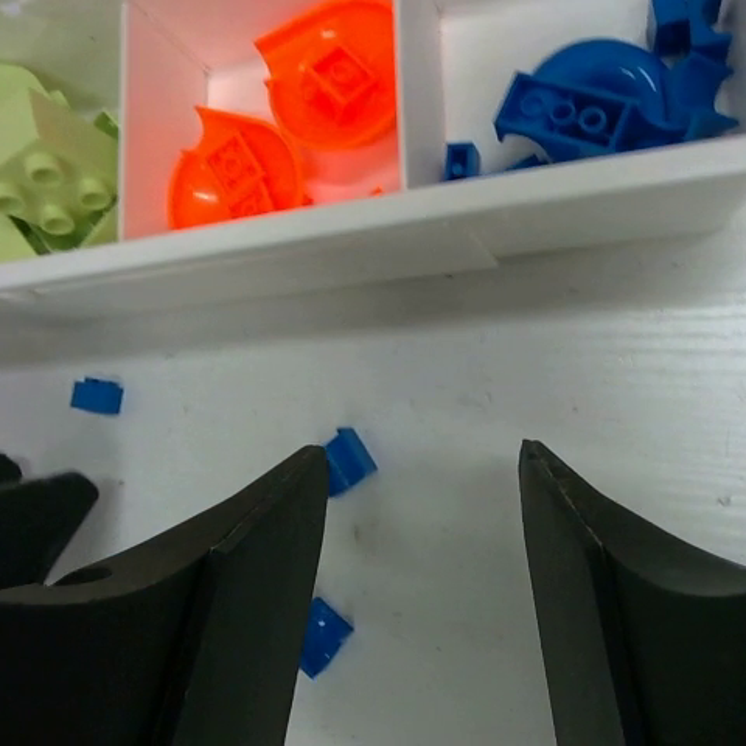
To grasp the blue lego at (350, 462), the jaws have to slide left.
The lateral move that lines the hand up with the lime green brick at (31, 162) is 109mm left.
The image puts the blue lego at (350, 462) at a depth of 184mm.
The approach-axis offset between the TCP and the lime green brick at (31, 162) is 74mm.
